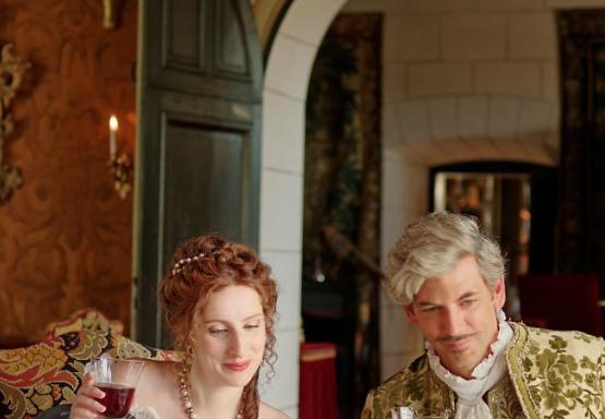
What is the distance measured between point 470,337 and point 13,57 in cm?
489

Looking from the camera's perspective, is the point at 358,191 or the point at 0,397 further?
the point at 358,191

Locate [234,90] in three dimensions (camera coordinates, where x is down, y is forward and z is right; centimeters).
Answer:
(-51, 695, -29)

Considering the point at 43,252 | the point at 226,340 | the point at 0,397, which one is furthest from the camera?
the point at 43,252

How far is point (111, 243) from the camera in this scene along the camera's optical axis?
7.38 metres

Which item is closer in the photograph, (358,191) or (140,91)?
(140,91)

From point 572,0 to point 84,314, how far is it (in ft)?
20.4

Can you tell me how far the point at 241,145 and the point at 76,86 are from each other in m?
0.90

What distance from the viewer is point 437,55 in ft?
36.8

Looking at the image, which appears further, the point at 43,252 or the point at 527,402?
the point at 43,252

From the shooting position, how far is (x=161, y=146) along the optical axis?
252 inches

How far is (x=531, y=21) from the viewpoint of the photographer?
36.2 ft

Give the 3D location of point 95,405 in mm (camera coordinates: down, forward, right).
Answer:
(315, 2613, -333)

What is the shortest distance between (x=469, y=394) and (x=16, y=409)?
1.24 m

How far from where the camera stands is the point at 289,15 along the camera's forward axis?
7.34 meters

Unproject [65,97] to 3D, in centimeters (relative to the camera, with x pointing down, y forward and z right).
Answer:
(-51, 744, -108)

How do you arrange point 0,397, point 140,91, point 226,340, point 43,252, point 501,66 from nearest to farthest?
point 226,340, point 0,397, point 140,91, point 43,252, point 501,66

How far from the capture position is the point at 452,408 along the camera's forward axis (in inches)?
121

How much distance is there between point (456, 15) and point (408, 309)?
327 inches

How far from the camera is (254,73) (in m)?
7.09

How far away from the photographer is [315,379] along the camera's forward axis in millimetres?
7678

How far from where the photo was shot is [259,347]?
2986 millimetres

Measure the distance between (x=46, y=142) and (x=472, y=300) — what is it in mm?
4773
